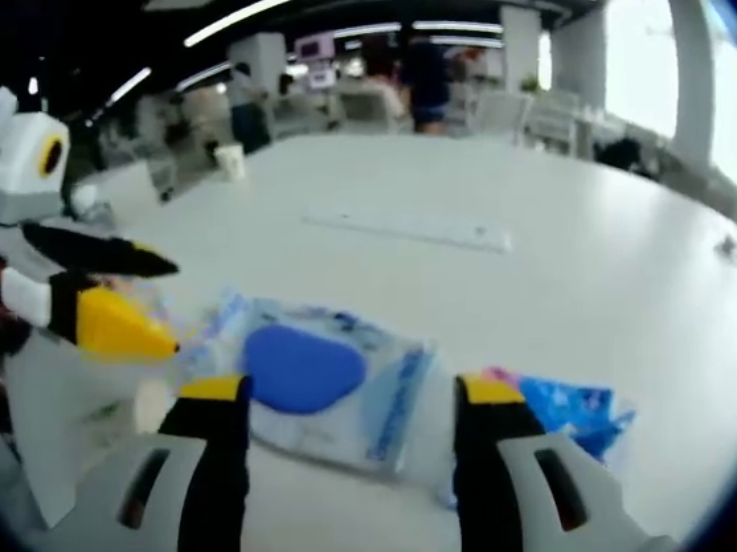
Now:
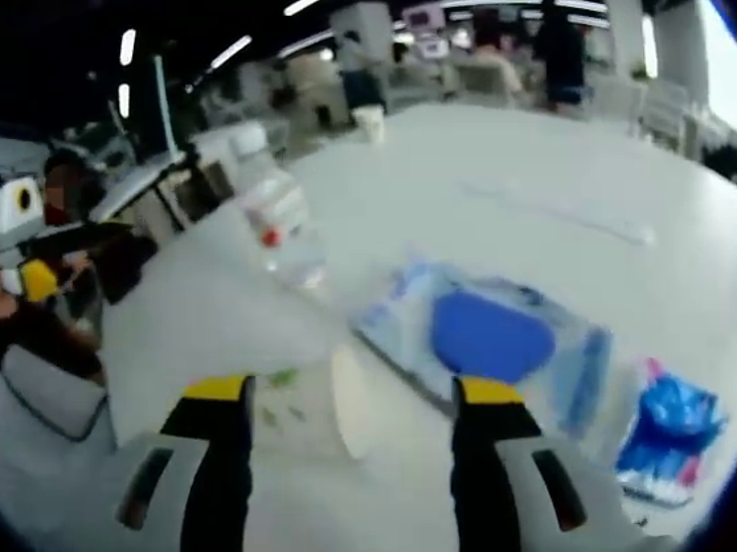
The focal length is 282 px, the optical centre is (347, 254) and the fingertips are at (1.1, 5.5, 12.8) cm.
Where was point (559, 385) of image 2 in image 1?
[368, 410]
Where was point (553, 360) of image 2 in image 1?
[364, 384]
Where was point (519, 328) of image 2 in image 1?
[327, 355]
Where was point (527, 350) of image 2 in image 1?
[336, 375]
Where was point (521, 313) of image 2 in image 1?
[330, 340]
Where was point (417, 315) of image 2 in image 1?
[231, 351]
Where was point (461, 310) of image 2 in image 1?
[270, 342]
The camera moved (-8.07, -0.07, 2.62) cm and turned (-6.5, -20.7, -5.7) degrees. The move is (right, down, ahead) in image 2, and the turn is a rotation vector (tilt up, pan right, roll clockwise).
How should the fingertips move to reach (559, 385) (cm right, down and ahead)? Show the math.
Same point in image 1: (368, 410)
Lens distortion: too large to triangulate
Estimated depth ≈ 13.7 cm
Right of the camera ≈ 14.6 cm
Down from the camera ≈ 9.0 cm
From the fingertips = (right, down, depth) - fingertips = (14.6, 9.0, 13.7) - (1.1, 5.5, 12.8) = (13.5, 3.5, 0.9) cm
Is that point where the fingertips would close? no
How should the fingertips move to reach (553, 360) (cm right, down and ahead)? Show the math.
Same point in image 1: (364, 384)
Lens distortion: too large to triangulate
Estimated depth ≈ 15.3 cm
Right of the camera ≈ 15.0 cm
Down from the camera ≈ 7.7 cm
From the fingertips = (right, down, depth) - fingertips = (15.0, 7.7, 15.3) - (1.1, 5.5, 12.8) = (13.9, 2.2, 2.5) cm
Is that point where the fingertips would close? no
